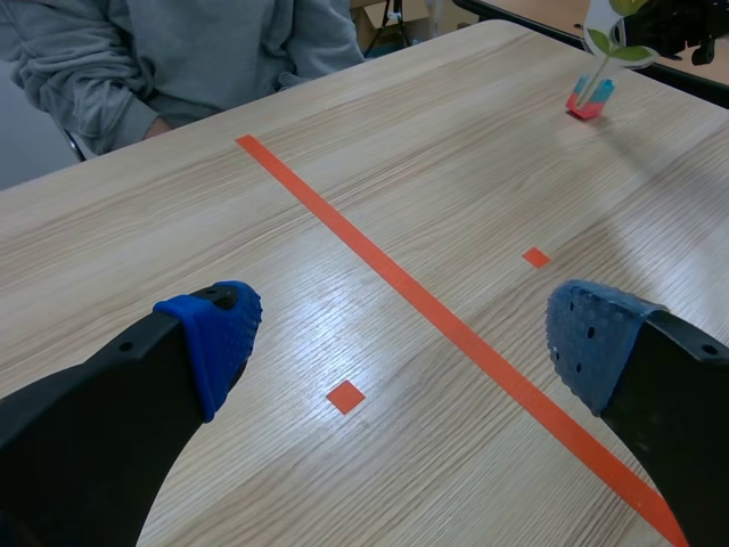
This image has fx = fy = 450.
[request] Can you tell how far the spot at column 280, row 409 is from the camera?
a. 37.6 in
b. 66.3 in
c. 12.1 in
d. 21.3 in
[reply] c. 12.1 in
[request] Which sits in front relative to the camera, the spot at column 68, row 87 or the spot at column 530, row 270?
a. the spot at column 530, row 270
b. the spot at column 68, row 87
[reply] a. the spot at column 530, row 270
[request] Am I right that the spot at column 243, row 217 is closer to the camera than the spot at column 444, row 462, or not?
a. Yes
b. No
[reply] b. No
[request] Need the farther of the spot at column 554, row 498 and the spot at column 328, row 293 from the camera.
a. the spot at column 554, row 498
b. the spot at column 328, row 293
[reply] b. the spot at column 328, row 293
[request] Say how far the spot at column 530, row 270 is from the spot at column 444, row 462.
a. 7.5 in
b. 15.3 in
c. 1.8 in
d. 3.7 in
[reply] a. 7.5 in
